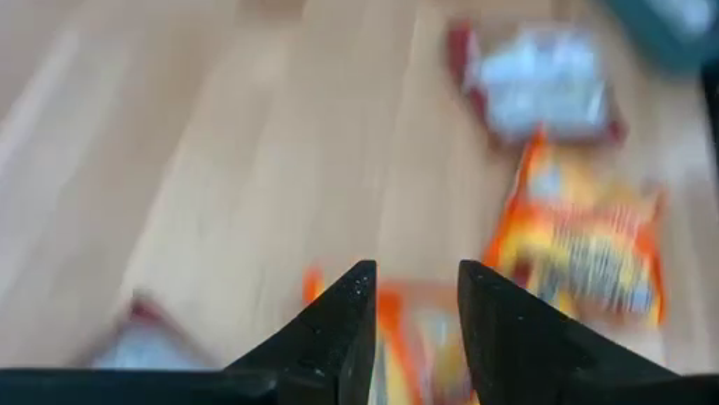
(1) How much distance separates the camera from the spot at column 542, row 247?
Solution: 307 millimeters.
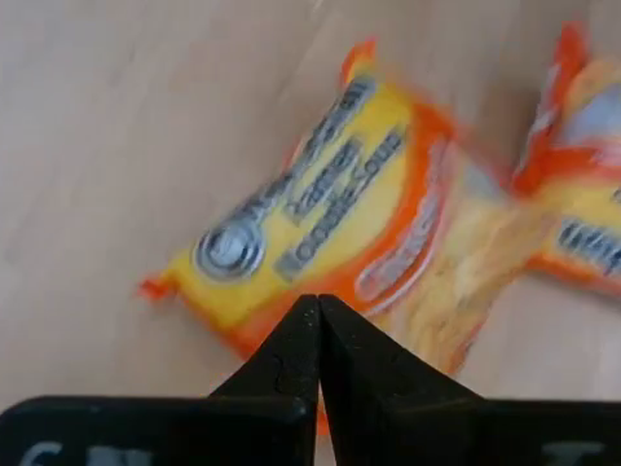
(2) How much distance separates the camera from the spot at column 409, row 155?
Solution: 160 millimeters.
